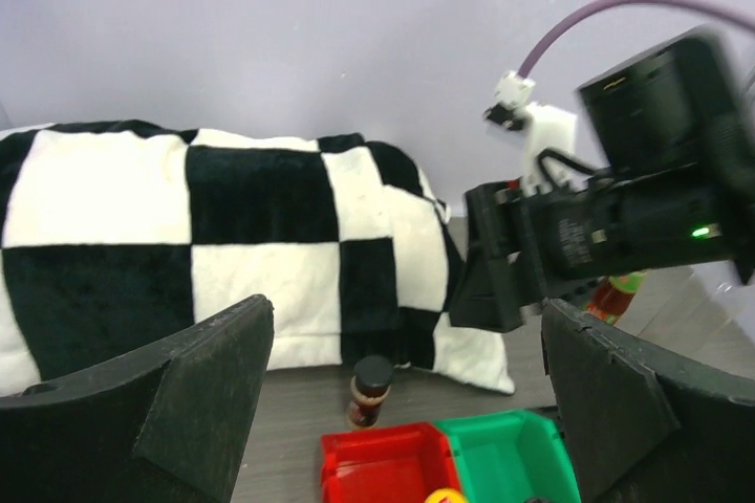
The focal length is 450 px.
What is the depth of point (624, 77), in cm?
22.2
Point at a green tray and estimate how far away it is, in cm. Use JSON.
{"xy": [508, 450], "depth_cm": 53.6}
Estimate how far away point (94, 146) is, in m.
0.46
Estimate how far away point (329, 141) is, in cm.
61.5
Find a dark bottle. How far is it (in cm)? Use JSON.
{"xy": [372, 379], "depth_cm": 45.2}
